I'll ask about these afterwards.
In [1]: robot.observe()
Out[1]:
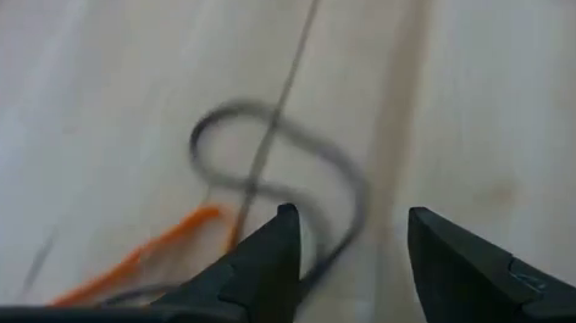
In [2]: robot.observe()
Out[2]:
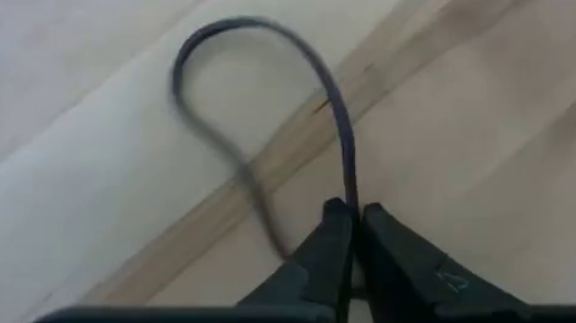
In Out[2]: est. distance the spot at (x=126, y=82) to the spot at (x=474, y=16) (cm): 8.5
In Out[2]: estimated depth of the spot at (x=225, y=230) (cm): 9.7
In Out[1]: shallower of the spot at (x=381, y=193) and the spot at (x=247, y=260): spot at (x=247, y=260)
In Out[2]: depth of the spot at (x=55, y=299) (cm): 10.2
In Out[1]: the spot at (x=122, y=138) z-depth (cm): 13.4
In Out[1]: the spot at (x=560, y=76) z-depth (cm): 13.5
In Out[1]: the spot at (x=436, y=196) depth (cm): 12.2
